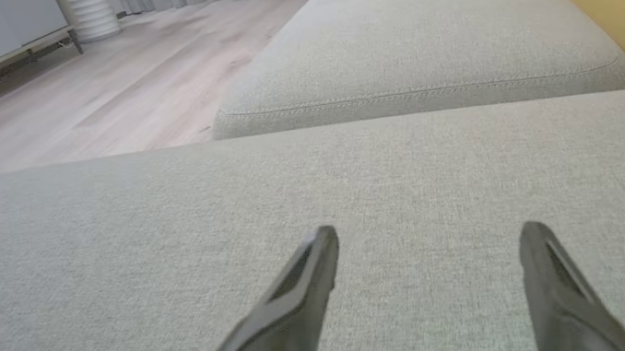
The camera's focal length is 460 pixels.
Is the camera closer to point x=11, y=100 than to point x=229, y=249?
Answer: No
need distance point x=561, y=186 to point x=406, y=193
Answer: The direct distance between point x=561, y=186 and point x=406, y=193 works out to 9.0 cm.
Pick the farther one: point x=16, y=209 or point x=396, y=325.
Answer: Between point x=16, y=209 and point x=396, y=325, the one lying at greater depth is point x=16, y=209.
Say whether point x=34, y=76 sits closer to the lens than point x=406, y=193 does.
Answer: No
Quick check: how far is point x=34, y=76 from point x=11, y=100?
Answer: Point x=34, y=76 and point x=11, y=100 are 41.4 cm apart.
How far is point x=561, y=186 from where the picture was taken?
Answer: Judging by eye, point x=561, y=186 is 23.3 cm from the camera.
